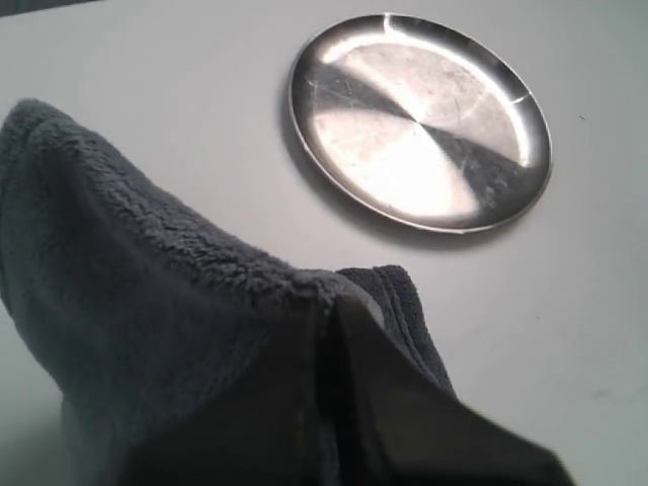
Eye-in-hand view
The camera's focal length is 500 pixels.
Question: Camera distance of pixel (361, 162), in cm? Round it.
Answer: Close to 46 cm.

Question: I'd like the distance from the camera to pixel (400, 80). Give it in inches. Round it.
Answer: It's about 21 in away.

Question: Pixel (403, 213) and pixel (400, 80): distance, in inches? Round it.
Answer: Somewhere around 6 in.

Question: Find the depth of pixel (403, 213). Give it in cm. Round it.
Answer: Estimated at 44 cm.

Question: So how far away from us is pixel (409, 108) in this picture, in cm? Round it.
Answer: Roughly 51 cm.

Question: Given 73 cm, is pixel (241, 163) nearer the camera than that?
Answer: Yes.

